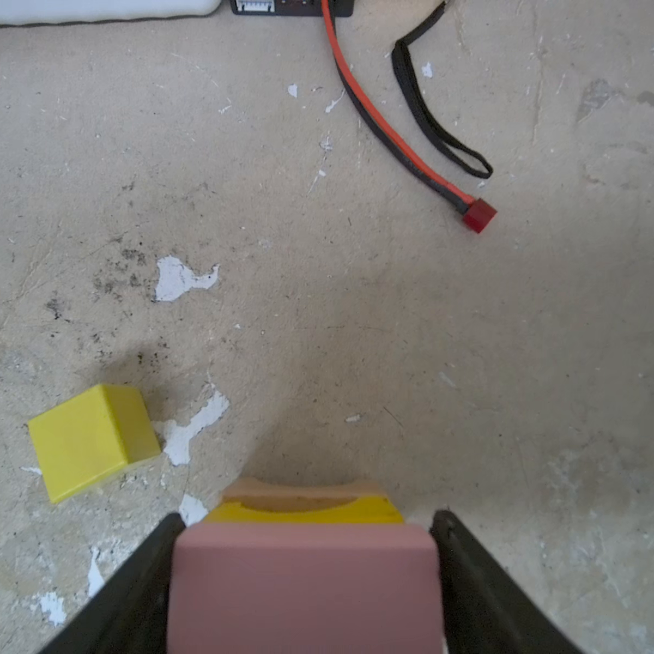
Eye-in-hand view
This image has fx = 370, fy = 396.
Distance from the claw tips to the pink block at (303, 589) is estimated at 14 mm.
